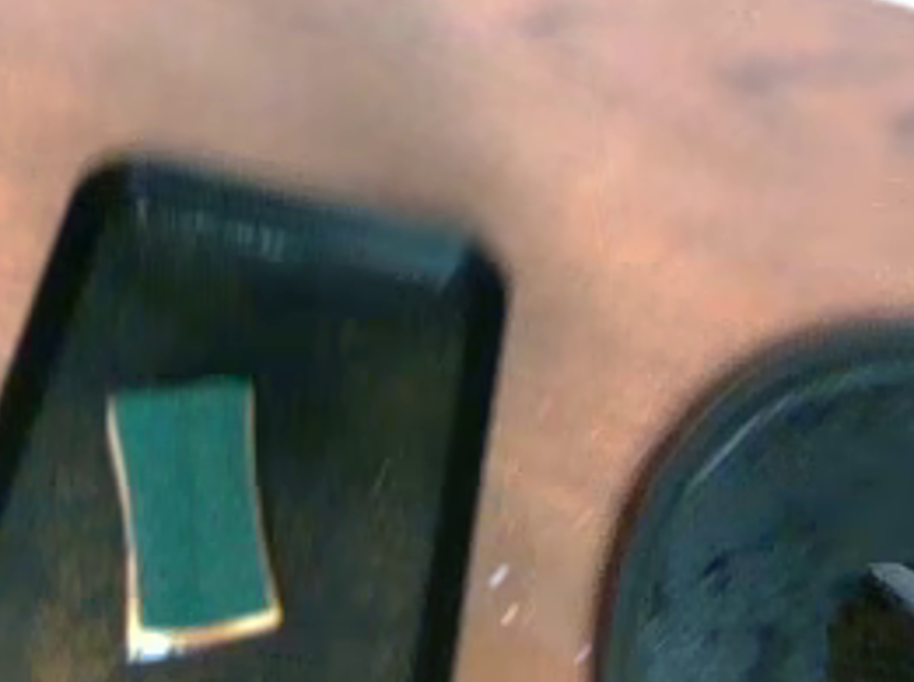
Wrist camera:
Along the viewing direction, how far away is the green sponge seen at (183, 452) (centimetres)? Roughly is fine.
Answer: 43 cm.
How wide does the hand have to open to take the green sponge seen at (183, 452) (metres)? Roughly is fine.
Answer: Roughly 0.05 m.
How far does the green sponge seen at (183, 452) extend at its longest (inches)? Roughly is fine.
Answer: It measures roughly 4 in.
